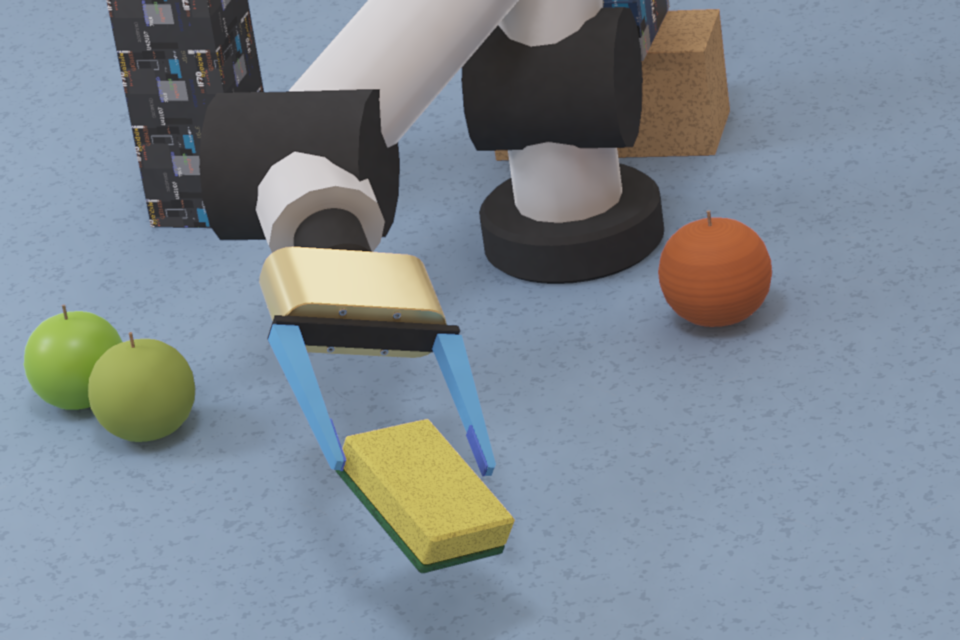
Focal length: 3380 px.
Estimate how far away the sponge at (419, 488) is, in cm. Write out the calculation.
True span ≈ 9.5 cm
Endpoints: (372, 431), (478, 559)
Apparent span = √((478 − 372)² + (559 − 431)²) = 166 px
Distance from the camera = focal length × true span / apparent span = 3380 × 9.5 / 166 = 193.4 cm
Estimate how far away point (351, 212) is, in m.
2.060
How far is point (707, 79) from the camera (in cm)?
237.3
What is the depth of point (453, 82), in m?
2.571
